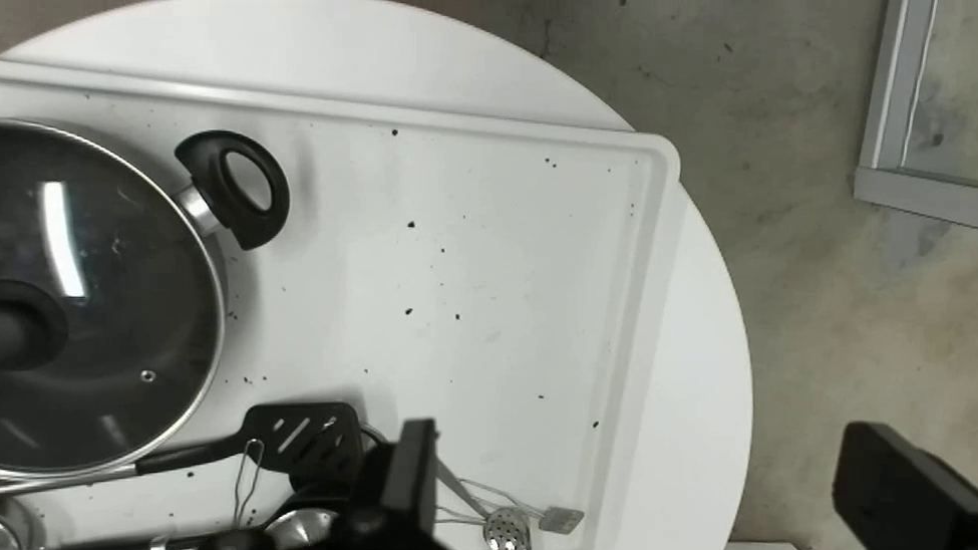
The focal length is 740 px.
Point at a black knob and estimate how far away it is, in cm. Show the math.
Location: (10, 319)
Edge pixels: (13, 281), (13, 369)
Size in pixels = 369 − 281 = 88 px
Real size ≈ 6.7 cm
Distance = focal length × real size / size in pixels = 740 × 6.7 / 88 = 56.3 cm
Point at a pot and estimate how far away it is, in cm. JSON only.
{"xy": [41, 292], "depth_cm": 56.2}
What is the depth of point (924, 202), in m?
1.264
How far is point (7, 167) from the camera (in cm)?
51.6
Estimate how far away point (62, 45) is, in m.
0.544
